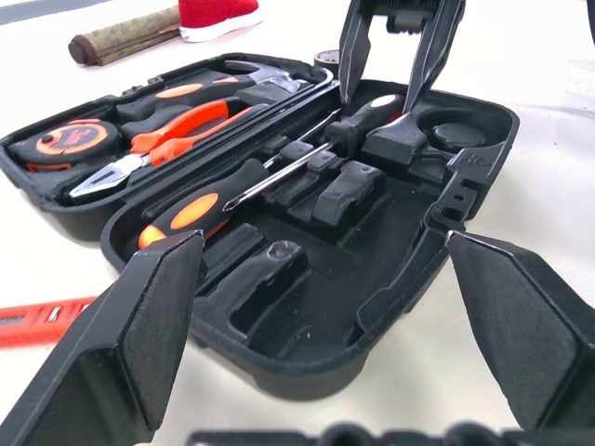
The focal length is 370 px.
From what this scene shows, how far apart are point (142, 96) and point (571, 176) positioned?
32.3cm

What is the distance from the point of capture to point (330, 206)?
187mm

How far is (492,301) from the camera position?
3.23 inches

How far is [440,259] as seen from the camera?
0.494ft

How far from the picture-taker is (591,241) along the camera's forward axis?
19.3cm

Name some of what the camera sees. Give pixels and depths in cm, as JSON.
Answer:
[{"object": "screwdriver", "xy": [307, 158], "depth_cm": 21.7}]

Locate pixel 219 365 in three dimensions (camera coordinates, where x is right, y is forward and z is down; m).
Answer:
(-0.032, 0.150, 0.058)

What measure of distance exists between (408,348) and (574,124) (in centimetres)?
25.5

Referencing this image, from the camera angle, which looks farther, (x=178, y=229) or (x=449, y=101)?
(x=449, y=101)

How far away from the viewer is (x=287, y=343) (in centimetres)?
14.6

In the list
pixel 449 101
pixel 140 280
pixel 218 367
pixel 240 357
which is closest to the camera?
pixel 140 280

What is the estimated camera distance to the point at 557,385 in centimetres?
6.2

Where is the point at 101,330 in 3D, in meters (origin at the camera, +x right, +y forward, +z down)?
(-0.032, 0.060, 0.018)

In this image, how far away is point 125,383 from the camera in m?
0.061

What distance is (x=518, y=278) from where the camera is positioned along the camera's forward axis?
73 millimetres

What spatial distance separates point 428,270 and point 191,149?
0.148 meters

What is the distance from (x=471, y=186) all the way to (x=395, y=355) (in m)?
0.097

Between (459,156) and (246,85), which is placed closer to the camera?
(459,156)
